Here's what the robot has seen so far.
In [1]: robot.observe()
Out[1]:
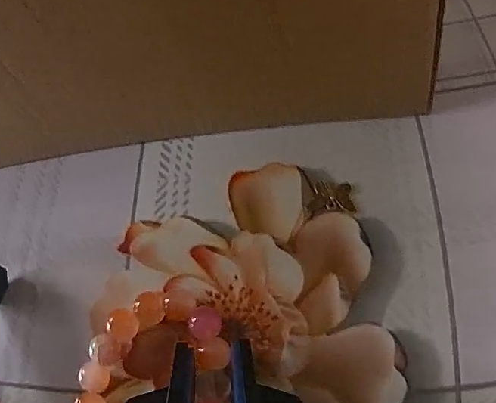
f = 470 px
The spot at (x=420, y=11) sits 10.7 centimeters from the camera.
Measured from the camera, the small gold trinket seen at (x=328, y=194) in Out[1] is 14.3 centimeters away.
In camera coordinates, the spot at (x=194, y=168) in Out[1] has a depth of 16.0 centimeters.
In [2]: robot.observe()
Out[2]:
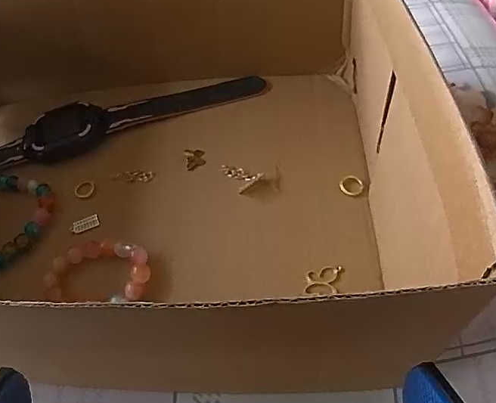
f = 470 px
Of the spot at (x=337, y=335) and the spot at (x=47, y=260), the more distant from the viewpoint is the spot at (x=47, y=260).
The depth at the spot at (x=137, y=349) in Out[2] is 13.0 centimeters.
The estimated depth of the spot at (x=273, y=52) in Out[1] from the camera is 12.5 centimeters.
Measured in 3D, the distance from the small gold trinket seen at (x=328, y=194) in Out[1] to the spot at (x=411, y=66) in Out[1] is 4.7 centimeters.
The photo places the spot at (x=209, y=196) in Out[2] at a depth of 25.5 centimeters.
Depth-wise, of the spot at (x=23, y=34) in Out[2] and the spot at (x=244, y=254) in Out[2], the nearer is the spot at (x=244, y=254) in Out[2].
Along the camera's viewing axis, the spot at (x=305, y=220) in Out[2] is 24.2 centimeters out.
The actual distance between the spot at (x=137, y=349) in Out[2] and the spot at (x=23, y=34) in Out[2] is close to 24.7 centimeters.
